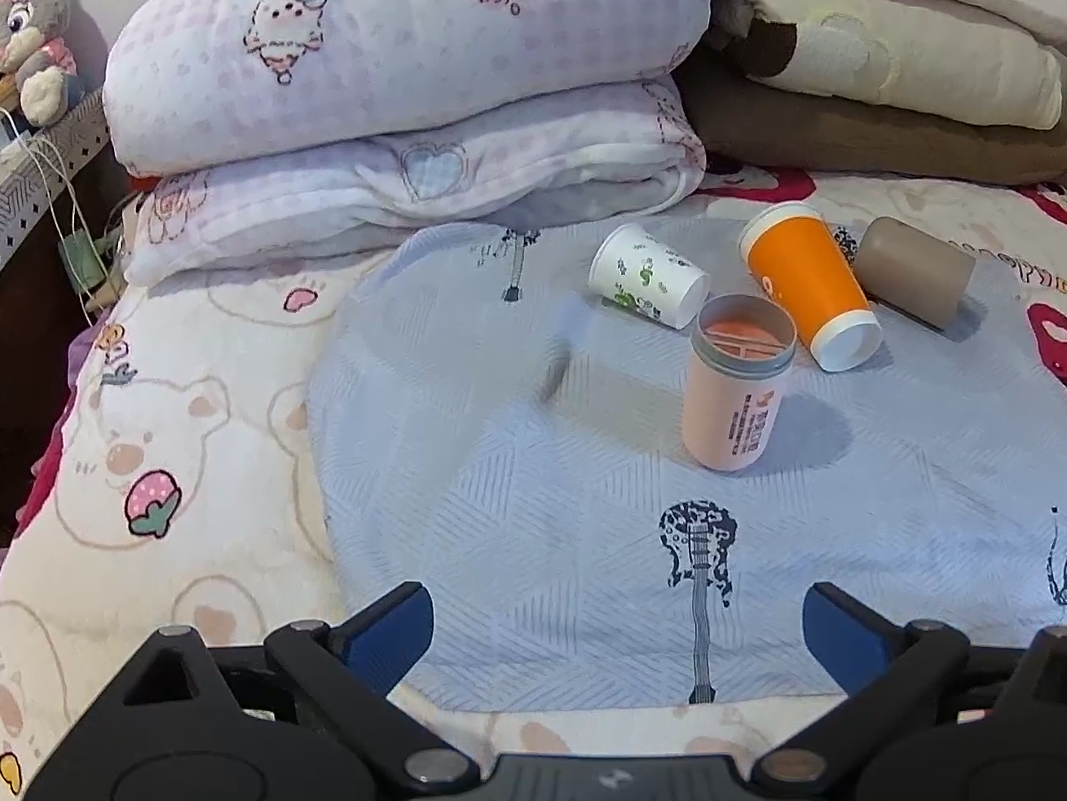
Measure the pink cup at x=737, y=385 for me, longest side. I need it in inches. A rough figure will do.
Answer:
Probably 5 inches.
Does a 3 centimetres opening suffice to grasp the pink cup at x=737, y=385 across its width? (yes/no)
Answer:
no
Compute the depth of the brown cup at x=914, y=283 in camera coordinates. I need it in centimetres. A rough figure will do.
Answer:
Somewhere near 48 centimetres.
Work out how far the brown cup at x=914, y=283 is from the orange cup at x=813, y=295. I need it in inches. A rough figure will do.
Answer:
It comes to 5 inches.
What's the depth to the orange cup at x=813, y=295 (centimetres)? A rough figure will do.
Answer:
I'd estimate 45 centimetres.
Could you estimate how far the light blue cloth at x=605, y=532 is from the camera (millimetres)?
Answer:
Roughly 389 millimetres.
